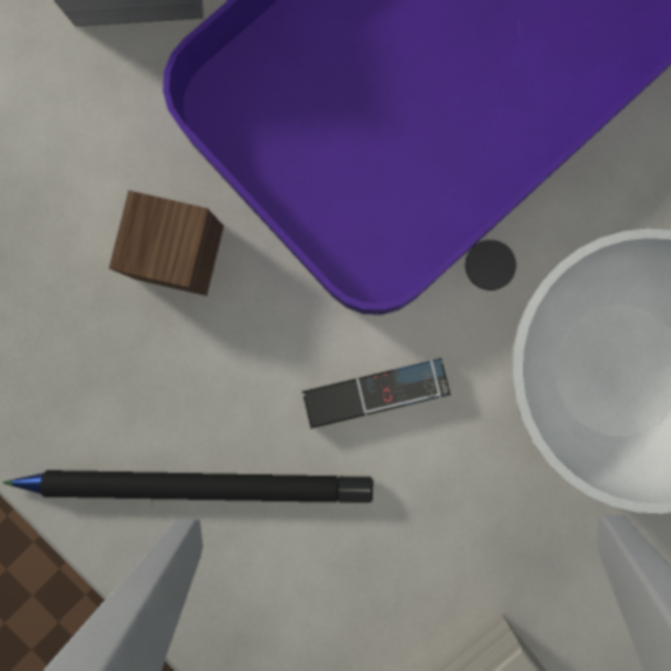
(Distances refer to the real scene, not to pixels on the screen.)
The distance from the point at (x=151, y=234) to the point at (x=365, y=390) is 8.8 cm.
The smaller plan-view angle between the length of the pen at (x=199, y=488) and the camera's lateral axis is 2°.
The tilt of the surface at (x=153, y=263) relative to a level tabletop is 0°.
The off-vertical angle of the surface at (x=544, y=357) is 51°.
